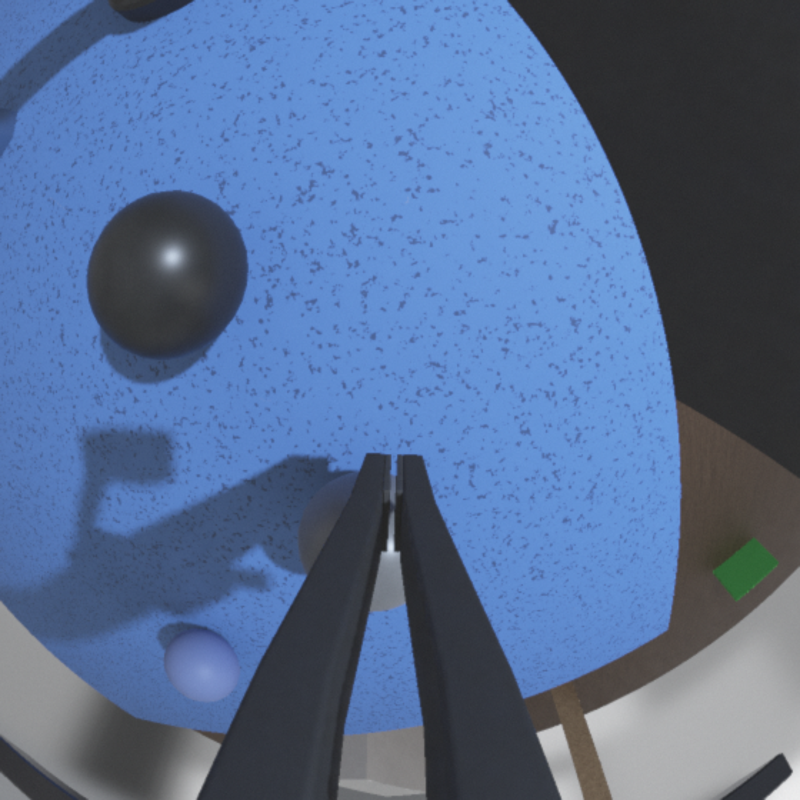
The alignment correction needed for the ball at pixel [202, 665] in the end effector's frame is 14.7 cm left and 18.4 cm down.
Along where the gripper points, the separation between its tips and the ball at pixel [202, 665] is 1.6 cm.
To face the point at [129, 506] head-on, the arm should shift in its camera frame down.
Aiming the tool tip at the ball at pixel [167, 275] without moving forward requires 6.8 cm left and 7.3 cm up.
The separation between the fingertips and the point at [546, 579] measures 17.4 cm.
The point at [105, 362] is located 17.8 cm from the end effector's fingertips.
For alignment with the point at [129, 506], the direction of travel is left.
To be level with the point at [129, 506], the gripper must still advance 5.3 cm.
